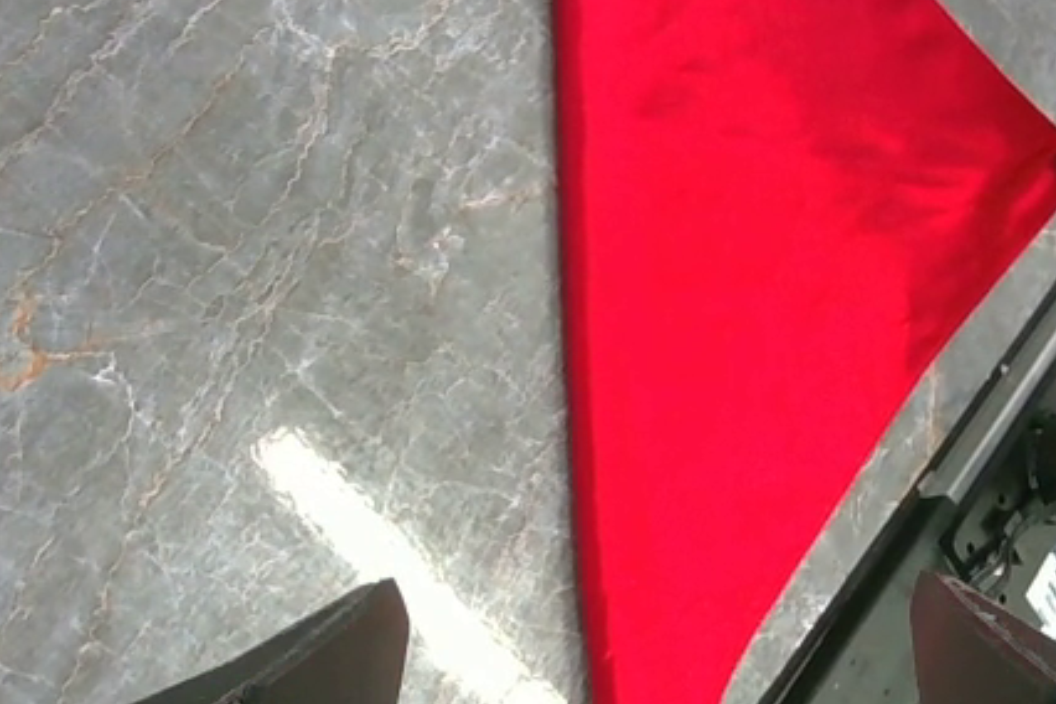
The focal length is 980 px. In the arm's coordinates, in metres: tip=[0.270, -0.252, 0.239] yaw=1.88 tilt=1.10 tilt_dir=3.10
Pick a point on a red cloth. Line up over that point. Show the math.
Red cloth: at (804, 174)
Spot straight below the gripper: (300, 591)
Gap right in the image ≈ 0.240 m
Gap up in the image ≈ 0.208 m
Image right, in the arm's axes = (cos(yaw), sin(yaw)) = (cos(1.88), sin(1.88)) = (-0.304, 0.953)
Image up, in the arm's axes = (-sin(yaw), cos(yaw)) = (-0.953, -0.304)
Move = gap right × image right + gap up × image up = 0.240 × (-0.304, 0.953) + 0.208 × (-0.953, -0.304) = (-0.271, 0.165) m
New position = tip + move = (0.270, -0.252) + (-0.271, 0.165) = (-0.001, -0.087) m
Length of the move = √((-0.271)² + 0.165²) = 0.317 m
Lined up before moving (within 0.02 m)? 0.317 ≥ 0.02, so no
